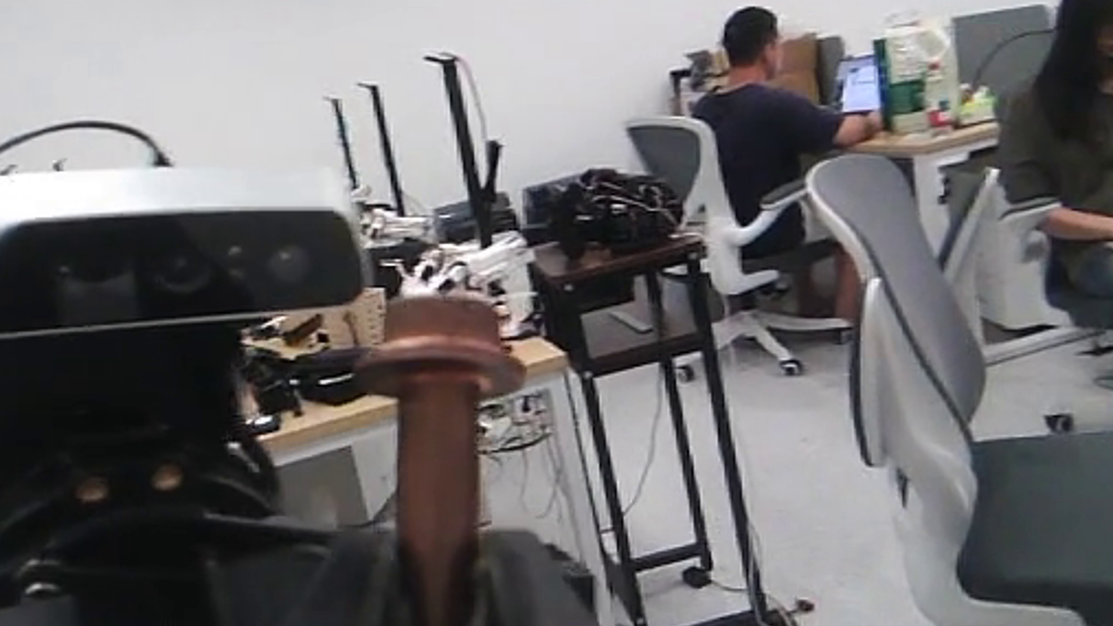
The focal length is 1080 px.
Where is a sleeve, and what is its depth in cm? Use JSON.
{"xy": [1026, 165], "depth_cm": 272.8}
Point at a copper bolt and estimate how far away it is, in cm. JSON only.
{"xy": [442, 359], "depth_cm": 10.7}
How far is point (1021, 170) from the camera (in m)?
2.744
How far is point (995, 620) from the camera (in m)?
1.518
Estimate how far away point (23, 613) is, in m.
0.173
